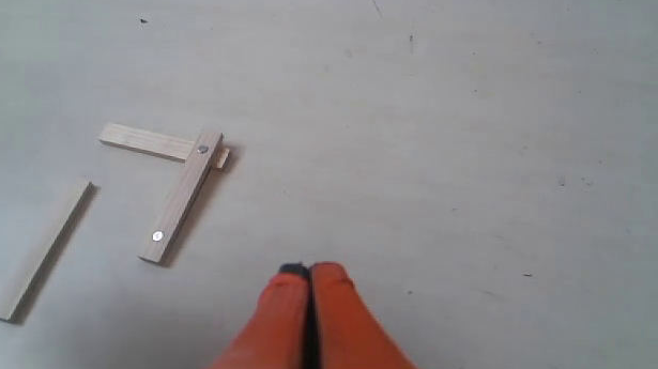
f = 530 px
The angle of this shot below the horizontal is 57°.
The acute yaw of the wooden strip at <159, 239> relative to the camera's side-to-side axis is 72°.
